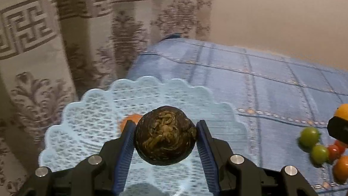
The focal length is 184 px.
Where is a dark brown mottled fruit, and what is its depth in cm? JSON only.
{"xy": [164, 135], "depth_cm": 10.4}
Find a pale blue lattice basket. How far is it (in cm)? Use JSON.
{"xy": [71, 137], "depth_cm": 19.2}
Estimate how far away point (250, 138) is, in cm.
23.5
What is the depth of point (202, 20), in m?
1.07
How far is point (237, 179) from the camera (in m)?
0.07
